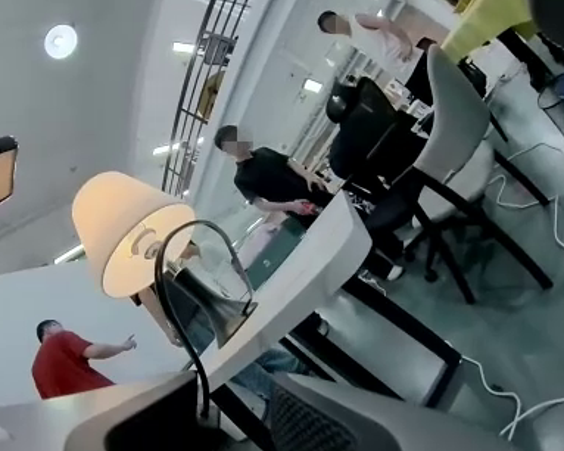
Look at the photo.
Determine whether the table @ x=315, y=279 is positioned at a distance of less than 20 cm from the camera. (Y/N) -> Y.
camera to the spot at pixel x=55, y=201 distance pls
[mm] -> Roughly 3440 mm.
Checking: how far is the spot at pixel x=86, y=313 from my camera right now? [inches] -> Estimated at 60.7 in.
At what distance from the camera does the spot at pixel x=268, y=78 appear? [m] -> Looks like 2.996 m.
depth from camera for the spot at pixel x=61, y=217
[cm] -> Approximately 356.2 cm.
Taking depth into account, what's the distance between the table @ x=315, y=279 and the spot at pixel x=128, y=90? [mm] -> It comes to 5173 mm.
